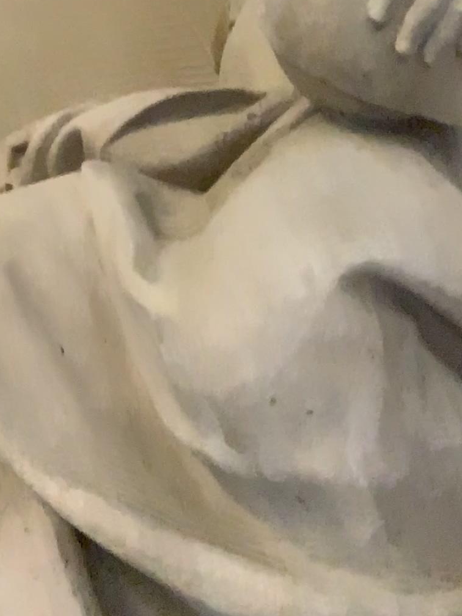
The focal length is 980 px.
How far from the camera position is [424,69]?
123 cm

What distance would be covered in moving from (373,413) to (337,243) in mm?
196

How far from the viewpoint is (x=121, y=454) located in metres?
1.29

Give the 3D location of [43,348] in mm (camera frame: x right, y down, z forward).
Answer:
(-247, 53, 1325)

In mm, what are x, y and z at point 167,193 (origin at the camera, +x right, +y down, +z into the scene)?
(-99, -179, 1531)

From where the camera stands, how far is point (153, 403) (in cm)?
131

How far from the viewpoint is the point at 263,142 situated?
1412mm

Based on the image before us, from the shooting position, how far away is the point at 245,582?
114 centimetres

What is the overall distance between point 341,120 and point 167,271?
14.2 inches

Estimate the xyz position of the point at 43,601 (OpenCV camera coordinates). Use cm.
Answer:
(-22, 35, 124)

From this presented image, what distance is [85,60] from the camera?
3.06 meters

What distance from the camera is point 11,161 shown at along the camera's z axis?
6.98 ft

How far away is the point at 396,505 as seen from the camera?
1157 millimetres

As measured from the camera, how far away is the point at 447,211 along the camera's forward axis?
49.4 inches
